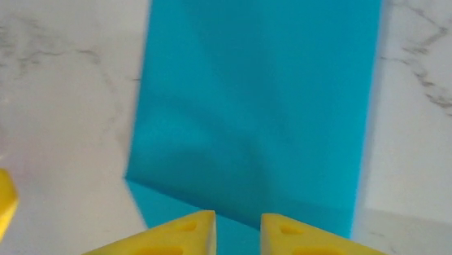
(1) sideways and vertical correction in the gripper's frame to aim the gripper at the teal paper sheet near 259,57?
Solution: 0.7 cm right and 3.9 cm up.
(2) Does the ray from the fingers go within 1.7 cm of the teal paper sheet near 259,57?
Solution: No.
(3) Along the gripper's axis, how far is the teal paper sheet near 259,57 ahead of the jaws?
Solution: Approximately 4.2 cm.
